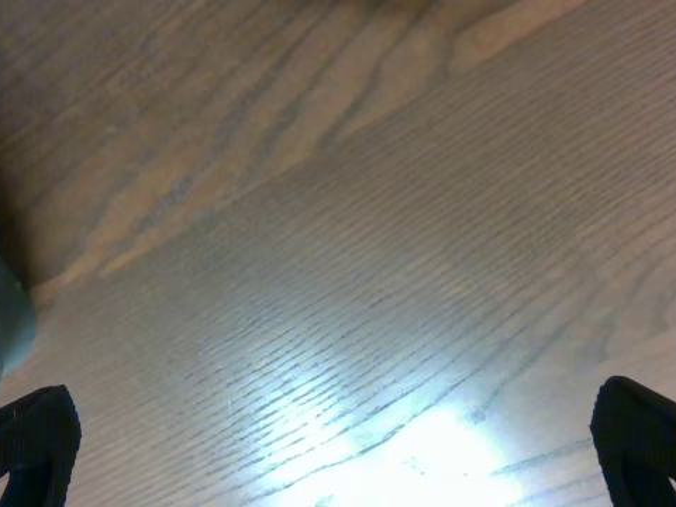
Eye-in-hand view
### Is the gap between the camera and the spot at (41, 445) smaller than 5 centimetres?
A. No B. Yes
A.

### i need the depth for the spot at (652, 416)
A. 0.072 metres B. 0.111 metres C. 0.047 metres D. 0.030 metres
A.

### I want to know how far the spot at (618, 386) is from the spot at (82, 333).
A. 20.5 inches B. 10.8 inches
B.

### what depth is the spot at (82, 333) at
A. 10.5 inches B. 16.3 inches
A.

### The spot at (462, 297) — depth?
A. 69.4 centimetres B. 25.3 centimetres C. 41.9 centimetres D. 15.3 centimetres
B.

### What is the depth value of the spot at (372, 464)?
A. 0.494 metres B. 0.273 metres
B.

